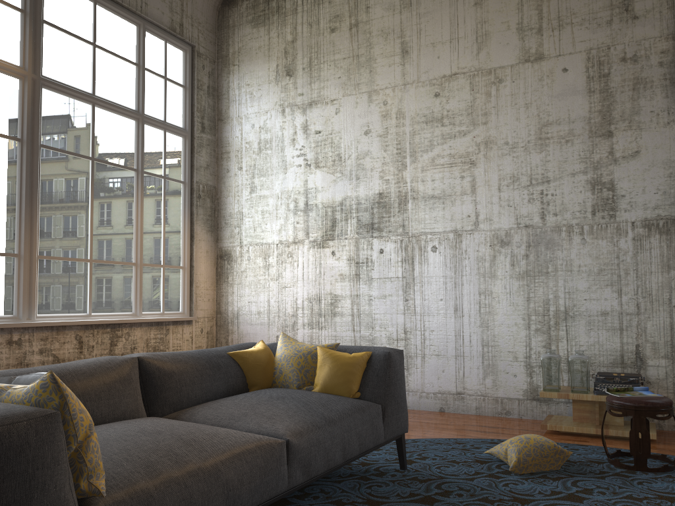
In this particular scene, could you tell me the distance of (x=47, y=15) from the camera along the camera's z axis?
218 inches

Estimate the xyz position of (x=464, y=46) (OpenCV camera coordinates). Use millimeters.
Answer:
(1325, -2355, 6101)

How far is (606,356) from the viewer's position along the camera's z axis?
211 inches

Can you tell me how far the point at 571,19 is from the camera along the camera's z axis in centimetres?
562

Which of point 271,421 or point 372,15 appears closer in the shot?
point 271,421

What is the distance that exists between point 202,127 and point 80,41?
5.94 feet

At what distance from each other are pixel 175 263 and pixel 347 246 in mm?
2067

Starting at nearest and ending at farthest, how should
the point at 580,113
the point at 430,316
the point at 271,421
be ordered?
the point at 271,421
the point at 580,113
the point at 430,316

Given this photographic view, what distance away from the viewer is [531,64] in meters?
5.77

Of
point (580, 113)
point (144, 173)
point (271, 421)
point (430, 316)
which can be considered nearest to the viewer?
point (271, 421)

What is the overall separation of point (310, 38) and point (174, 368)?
4.99 meters

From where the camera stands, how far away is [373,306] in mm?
6446

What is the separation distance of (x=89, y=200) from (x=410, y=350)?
11.9 feet

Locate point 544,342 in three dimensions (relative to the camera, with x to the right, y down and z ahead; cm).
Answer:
(199, 68, 560)

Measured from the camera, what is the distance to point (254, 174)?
23.9 ft

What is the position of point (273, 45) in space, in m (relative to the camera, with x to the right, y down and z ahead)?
(-0.79, -2.80, 7.22)

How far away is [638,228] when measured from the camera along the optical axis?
5.27 metres

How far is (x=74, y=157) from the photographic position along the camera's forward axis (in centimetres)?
574

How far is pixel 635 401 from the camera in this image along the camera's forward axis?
3.91 metres

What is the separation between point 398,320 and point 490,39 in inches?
121

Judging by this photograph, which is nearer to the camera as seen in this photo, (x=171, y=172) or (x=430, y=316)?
(x=430, y=316)

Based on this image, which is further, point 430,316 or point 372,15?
point 372,15

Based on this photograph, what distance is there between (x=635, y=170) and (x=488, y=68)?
1768mm
